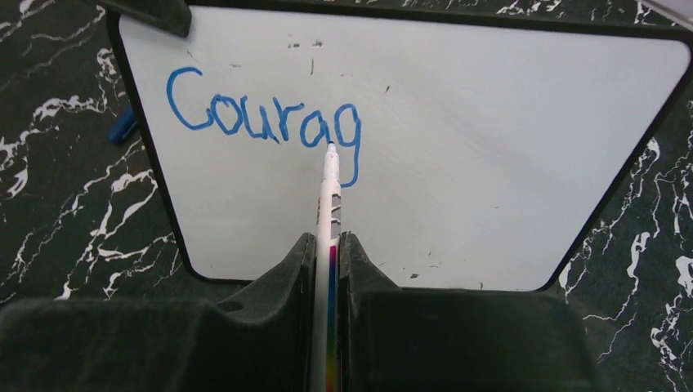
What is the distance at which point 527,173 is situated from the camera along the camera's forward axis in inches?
8.74

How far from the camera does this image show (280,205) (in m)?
0.24

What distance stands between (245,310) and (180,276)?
275 mm

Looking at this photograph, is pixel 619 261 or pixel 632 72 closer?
pixel 632 72

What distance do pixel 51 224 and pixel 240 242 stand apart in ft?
0.62

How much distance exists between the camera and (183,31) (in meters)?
0.17

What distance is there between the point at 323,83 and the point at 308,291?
123 millimetres

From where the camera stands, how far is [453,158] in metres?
0.22

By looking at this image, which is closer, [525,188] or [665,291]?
[525,188]

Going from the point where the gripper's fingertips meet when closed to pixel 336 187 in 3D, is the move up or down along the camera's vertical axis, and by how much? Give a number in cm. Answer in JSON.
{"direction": "up", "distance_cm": 2.3}

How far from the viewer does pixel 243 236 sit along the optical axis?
0.854 ft

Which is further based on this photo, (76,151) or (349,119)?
(76,151)

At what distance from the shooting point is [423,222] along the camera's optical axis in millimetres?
250

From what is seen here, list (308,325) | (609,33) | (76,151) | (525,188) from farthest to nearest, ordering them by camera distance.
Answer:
1. (76,151)
2. (525,188)
3. (609,33)
4. (308,325)

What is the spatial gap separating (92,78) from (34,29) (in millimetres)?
82

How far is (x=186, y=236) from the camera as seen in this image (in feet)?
0.85

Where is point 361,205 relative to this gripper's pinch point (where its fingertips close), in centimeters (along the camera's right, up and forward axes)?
(1.8, 1.4, 9.2)

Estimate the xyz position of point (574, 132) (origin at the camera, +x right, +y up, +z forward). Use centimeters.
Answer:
(13.2, 3.9, 20.4)

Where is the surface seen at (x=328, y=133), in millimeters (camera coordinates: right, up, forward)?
(-11, 39, 208)

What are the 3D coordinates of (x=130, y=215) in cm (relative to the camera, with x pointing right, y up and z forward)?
(-19.6, -1.4, 31.8)

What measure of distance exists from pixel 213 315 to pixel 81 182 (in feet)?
1.19

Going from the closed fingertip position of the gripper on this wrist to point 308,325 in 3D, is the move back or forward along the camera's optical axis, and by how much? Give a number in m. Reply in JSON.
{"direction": "back", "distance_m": 0.045}

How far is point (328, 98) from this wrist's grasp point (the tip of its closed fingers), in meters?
0.09

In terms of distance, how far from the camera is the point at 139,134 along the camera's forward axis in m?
0.34

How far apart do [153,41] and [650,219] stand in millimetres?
461

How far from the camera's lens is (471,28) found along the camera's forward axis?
171 mm

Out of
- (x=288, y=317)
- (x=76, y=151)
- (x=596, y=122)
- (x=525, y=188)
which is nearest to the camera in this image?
(x=288, y=317)
